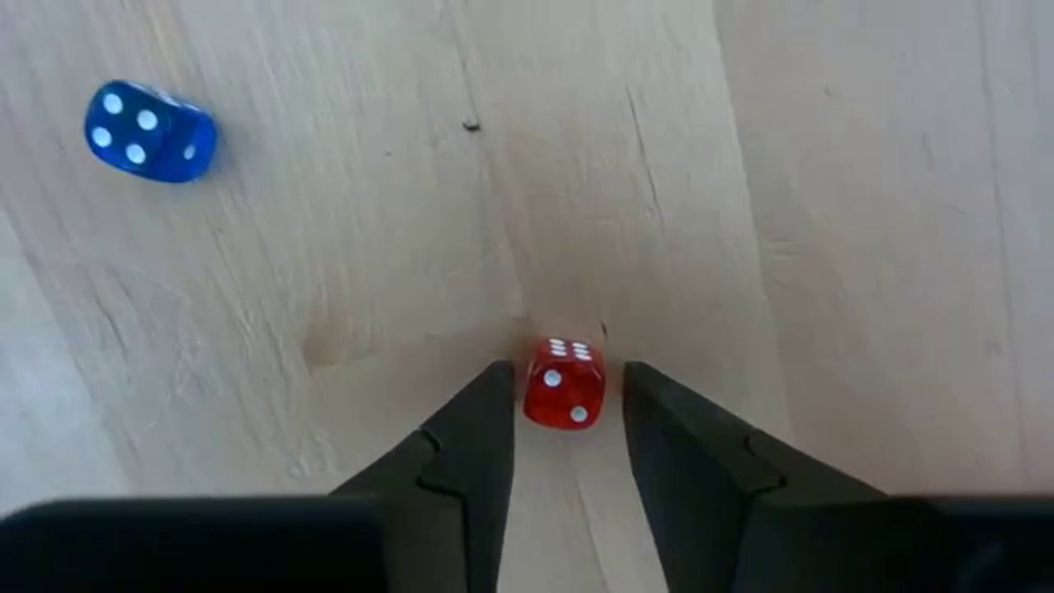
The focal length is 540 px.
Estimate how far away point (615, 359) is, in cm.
10.1
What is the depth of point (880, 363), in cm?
9.8
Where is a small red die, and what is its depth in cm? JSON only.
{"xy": [565, 373], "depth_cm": 9.3}
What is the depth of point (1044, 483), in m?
0.107
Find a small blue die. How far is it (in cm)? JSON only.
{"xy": [149, 130], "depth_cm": 8.7}
